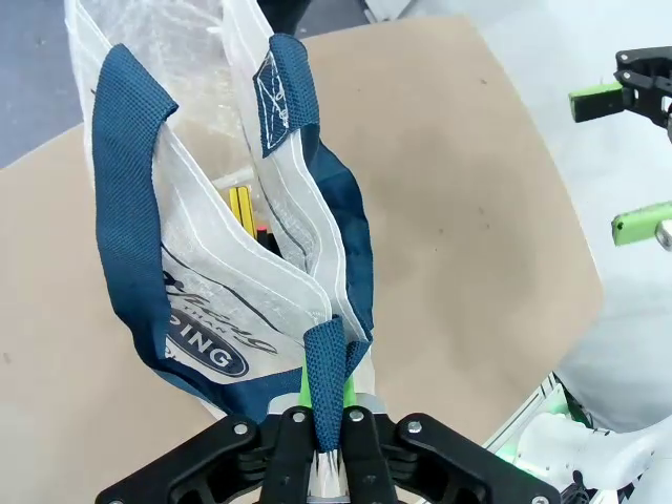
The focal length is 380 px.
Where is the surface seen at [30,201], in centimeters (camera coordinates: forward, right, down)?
(31.6, -34.9, -7.9)

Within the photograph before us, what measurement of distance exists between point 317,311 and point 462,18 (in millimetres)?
654

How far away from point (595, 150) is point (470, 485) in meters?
0.97

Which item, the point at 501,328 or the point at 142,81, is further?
the point at 501,328

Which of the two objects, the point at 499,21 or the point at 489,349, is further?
the point at 499,21

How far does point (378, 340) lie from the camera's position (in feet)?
1.39

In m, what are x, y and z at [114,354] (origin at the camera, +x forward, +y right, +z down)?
(0.336, -0.236, 0.085)

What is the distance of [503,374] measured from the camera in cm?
48.4

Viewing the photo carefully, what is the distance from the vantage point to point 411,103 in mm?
475

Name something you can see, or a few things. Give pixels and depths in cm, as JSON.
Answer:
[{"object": "bag", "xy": [210, 253], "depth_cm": 11.2}]

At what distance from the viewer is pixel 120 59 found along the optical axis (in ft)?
0.27

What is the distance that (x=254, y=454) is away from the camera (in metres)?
0.09

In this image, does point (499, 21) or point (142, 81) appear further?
point (499, 21)

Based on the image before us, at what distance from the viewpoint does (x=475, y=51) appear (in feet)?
1.76

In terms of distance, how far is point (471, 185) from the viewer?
49.5 cm

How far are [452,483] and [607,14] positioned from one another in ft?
3.18

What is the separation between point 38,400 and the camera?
0.30 metres

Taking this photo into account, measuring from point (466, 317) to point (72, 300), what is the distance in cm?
46.5
